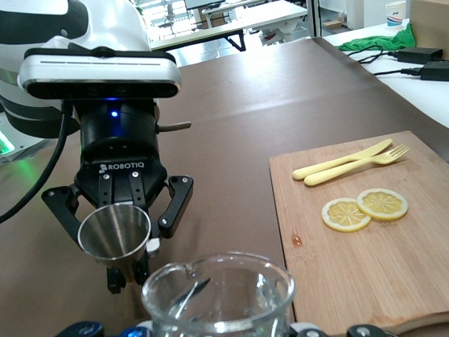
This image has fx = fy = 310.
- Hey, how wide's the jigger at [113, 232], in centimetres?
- 5.0 cm
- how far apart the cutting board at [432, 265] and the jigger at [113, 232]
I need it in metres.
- 0.288 m
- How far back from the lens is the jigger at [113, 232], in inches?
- 9.7 in
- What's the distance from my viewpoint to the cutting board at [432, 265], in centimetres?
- 29.5 cm
